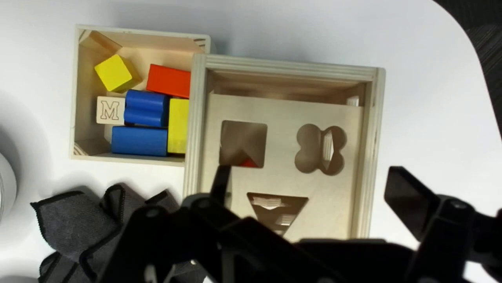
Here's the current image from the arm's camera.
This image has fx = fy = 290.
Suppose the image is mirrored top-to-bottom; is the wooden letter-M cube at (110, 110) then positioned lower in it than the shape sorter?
no
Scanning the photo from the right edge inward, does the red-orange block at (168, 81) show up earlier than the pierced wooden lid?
no
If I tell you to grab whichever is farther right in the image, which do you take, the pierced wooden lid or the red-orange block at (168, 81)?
the pierced wooden lid
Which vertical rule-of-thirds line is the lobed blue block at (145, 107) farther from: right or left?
right
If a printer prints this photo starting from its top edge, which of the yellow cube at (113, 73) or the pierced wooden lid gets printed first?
the yellow cube
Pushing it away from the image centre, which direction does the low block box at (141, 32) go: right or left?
left
